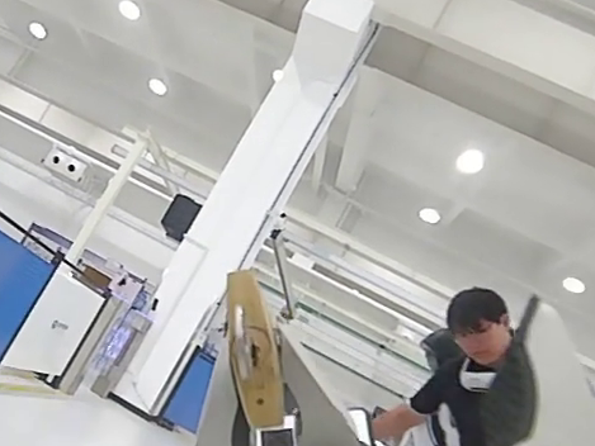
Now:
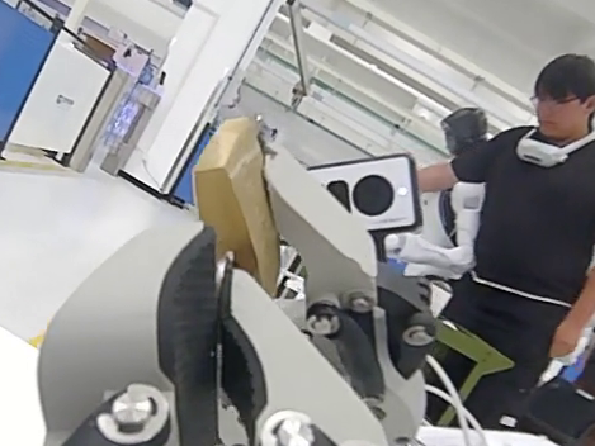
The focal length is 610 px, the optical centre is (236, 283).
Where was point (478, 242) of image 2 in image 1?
out of view
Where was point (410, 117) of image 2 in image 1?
[393, 337]
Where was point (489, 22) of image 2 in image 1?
[456, 250]
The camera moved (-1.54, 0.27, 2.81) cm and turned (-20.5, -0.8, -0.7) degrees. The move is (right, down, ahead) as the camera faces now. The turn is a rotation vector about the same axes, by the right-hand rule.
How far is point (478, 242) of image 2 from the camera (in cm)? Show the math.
Same point in image 1: out of view, so can't triangulate
Depth by eye ≈ 204.1 cm
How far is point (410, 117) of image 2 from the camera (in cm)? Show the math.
Same point in image 1: (393, 337)
Lens distortion: small
Corrected for the turn = (393, 337) rotated by (20.5, 0.8, 0.7) degrees = (408, 116)
Parallax in x = 408 - 410 = -2 px, too small to triangulate
Depth by eye ≈ 705.9 cm
